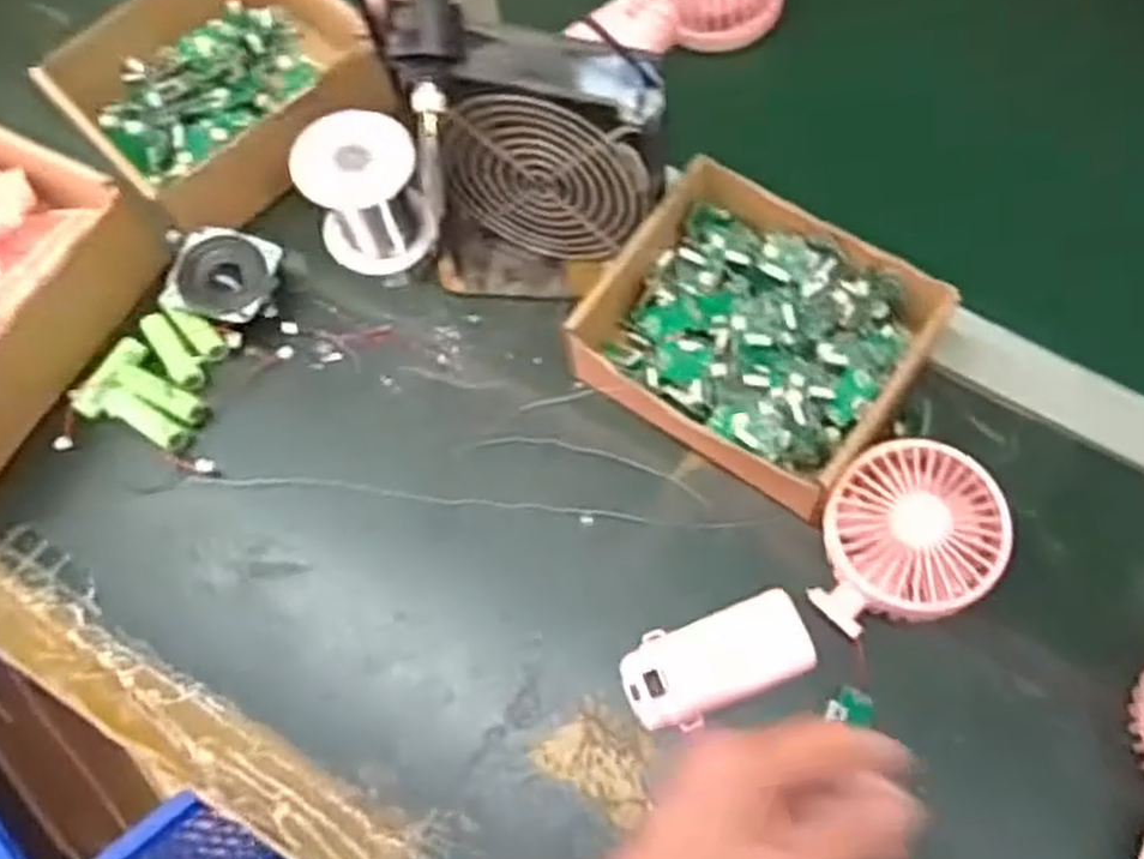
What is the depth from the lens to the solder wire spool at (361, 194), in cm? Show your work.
Edges: (340, 110), (380, 277)
Physical span parallel to the image plane: about 10.0 cm
Span in pixels = sqrt((380 - 340)^2 + (277 - 110)^2) = 172 px
Focal length: about 940 px
Distance from the camera = focal length * physical span / span in pixels = 940 * 10.0 / 172 = 54.7 cm
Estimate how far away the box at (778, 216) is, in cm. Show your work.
Edges: (619, 252), (892, 419)
Physical span parallel to the image plane: about 17.5 cm
Span in pixels = sqrt((892 - 619)^2 + (419 - 252)^2) = 320 px
Distance from the camera = focal length * physical span / span in pixels = 940 * 17.5 / 320 = 51.4 cm
